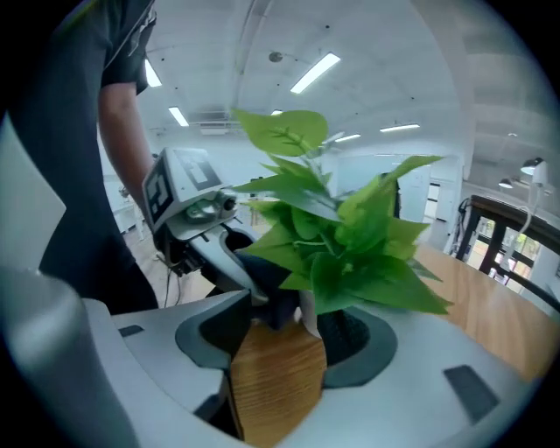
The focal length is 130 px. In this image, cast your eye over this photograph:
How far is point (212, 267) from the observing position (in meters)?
0.124

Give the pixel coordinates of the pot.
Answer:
(308,318)

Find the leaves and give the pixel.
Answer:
[350, 235]

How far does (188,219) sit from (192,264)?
59mm

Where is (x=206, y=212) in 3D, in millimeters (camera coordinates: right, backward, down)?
(-90, -139, -15)

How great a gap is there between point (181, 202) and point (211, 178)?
6.2 centimetres

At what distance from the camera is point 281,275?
0.138 meters

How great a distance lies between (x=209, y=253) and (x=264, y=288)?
69mm

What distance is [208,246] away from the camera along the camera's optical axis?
13.1cm

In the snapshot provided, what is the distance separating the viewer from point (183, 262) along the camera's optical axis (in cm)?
14.7

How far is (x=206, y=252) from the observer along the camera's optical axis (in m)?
0.125

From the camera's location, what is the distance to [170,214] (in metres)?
0.109

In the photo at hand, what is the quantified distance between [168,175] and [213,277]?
11.6cm

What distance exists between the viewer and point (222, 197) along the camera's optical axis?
0.517ft

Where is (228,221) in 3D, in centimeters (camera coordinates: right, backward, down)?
(-7.9, -18.0, -0.5)

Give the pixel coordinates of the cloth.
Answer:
(271, 294)

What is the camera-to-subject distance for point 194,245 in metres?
0.122
